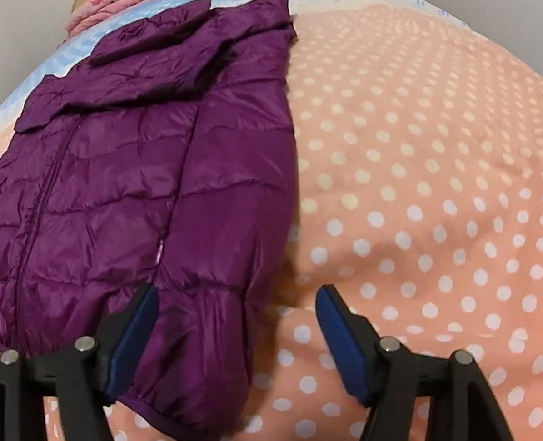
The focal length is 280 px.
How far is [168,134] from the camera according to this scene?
194mm

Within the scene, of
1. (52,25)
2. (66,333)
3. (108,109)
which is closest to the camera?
(66,333)

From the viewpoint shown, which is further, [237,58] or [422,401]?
[237,58]

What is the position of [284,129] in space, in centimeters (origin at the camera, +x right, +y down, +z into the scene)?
(1.0, -6.1, 18.2)

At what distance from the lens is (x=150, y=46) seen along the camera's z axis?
0.296 meters

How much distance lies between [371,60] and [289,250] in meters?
0.209

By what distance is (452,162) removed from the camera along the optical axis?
15.3 centimetres

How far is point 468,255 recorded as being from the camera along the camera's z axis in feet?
0.403

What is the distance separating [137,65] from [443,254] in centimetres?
36.0

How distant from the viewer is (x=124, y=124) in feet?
0.685

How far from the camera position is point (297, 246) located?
0.147 metres

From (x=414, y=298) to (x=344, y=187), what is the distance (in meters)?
0.073

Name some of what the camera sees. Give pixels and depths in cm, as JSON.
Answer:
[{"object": "jacket", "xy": [132, 188], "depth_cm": 16.9}, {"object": "cuff", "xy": [187, 411], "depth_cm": 9.5}]

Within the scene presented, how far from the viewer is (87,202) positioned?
6.80 inches

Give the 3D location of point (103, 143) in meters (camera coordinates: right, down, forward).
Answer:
(-0.142, -0.067, 0.201)

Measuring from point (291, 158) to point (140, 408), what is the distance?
16.1cm

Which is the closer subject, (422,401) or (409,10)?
(422,401)

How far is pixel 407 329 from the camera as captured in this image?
0.369ft
